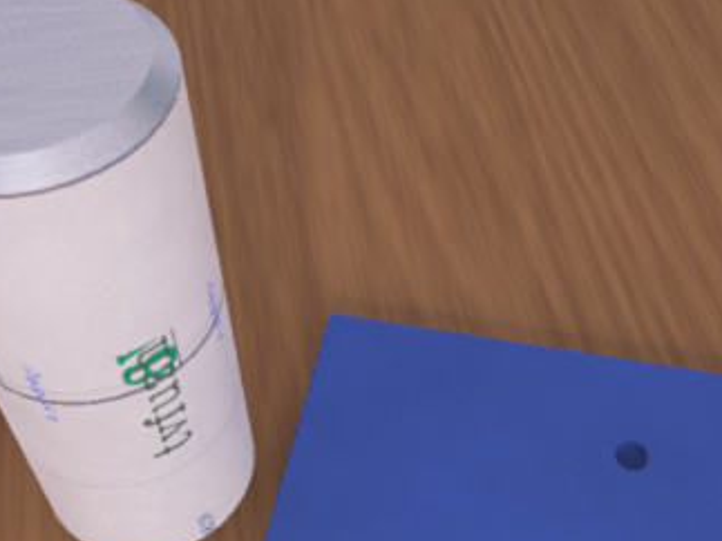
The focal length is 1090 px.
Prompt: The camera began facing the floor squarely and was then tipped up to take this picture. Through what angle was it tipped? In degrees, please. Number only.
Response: 40

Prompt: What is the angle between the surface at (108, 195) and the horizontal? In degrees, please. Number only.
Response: 90

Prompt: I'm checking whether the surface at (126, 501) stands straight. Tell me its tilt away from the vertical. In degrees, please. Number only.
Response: 0

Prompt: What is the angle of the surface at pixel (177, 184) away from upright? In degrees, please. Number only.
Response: 0

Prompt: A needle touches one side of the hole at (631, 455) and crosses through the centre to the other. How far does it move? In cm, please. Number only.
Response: 1

